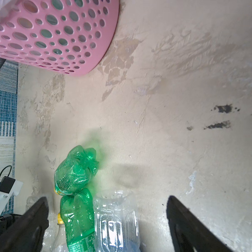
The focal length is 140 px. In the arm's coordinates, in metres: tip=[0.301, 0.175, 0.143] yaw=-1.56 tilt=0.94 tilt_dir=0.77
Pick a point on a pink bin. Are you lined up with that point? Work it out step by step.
Pink bin: at (49, 39)
Going straight down, the gripper lands at: (171, 176)
Offset right in the image: about -0.118 m
Offset up in the image: about 0.183 m
Image right, in the arm's axes = (cos(yaw), sin(yaw)) = (cos(-1.56), sin(-1.56)) = (0.011, -1.000)
Image up, in the arm's axes = (-sin(yaw), cos(yaw)) = (1.000, 0.011)
Move = offset right * image right + offset up * image up = -0.118 * (0.011, -1.000) + 0.183 * (1.000, 0.011) = (0.182, 0.120) m
New position = tip + move = (0.301, 0.175) + (0.182, 0.120) = (0.483, 0.295) m
Length of the move = sqrt(0.182^2 + 0.120^2) = 0.218 m
Lined up (within 0.02 m)? 0.218 >= 0.02, so no
